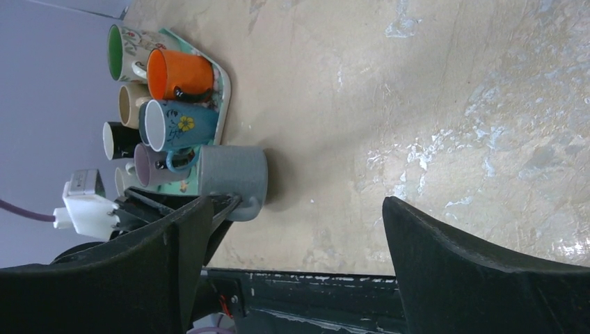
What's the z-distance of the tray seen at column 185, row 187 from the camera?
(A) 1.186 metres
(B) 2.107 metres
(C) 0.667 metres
C
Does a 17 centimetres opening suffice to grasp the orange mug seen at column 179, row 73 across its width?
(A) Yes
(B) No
A
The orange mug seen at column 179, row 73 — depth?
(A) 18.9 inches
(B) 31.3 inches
A
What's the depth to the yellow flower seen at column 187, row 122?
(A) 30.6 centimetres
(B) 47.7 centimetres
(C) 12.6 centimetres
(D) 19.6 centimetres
B
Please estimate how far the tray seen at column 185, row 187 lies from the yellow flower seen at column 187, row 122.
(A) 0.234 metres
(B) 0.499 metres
A
